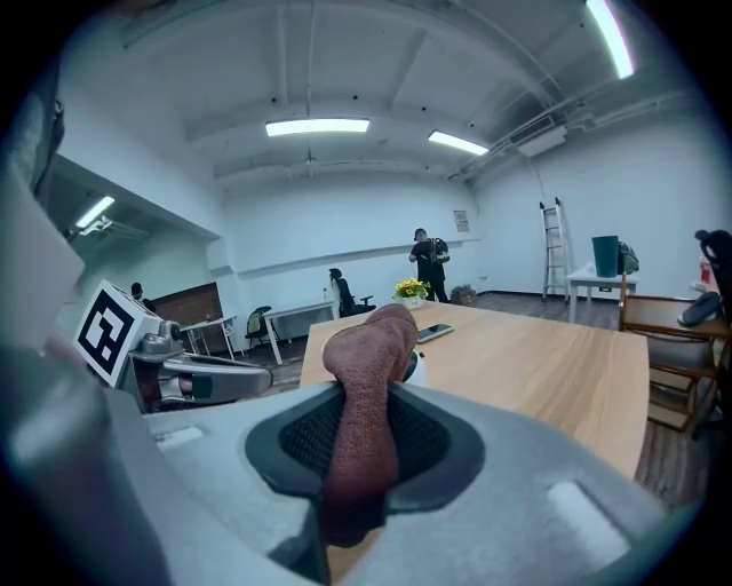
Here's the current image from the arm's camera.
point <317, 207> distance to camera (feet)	9.4
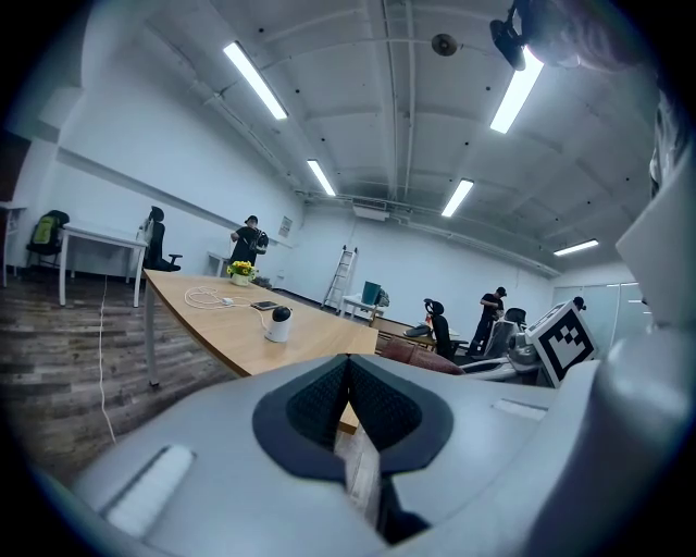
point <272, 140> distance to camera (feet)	8.5
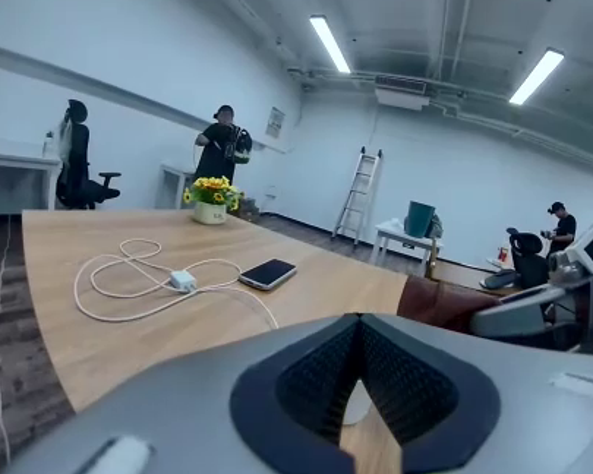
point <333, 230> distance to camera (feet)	14.0
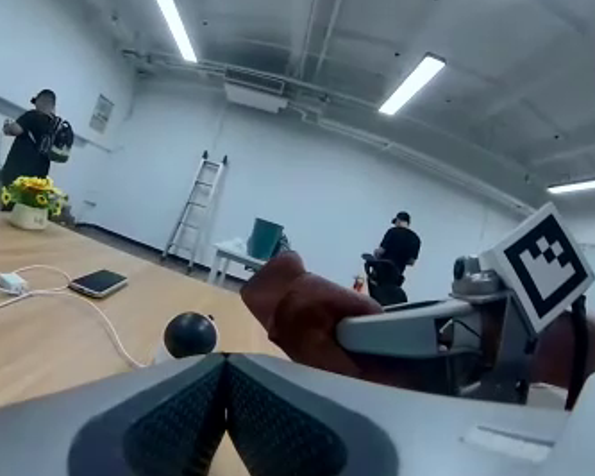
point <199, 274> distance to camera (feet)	12.1
